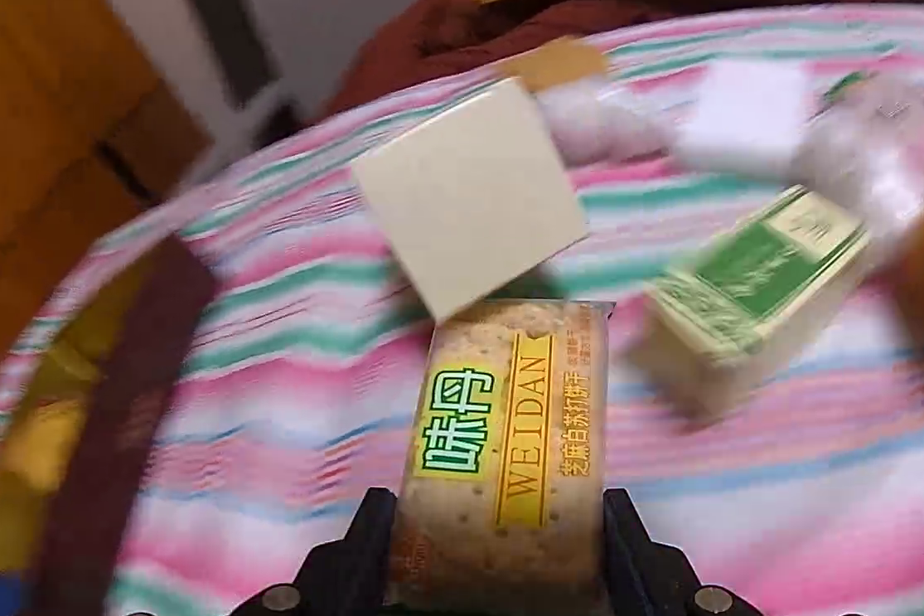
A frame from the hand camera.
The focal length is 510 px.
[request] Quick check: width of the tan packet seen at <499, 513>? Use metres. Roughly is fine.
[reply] 0.05 metres.
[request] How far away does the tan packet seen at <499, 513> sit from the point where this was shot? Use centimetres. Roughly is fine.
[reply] 11 centimetres.
